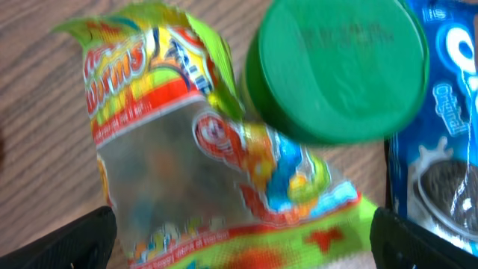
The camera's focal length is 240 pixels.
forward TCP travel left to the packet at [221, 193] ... 15mm
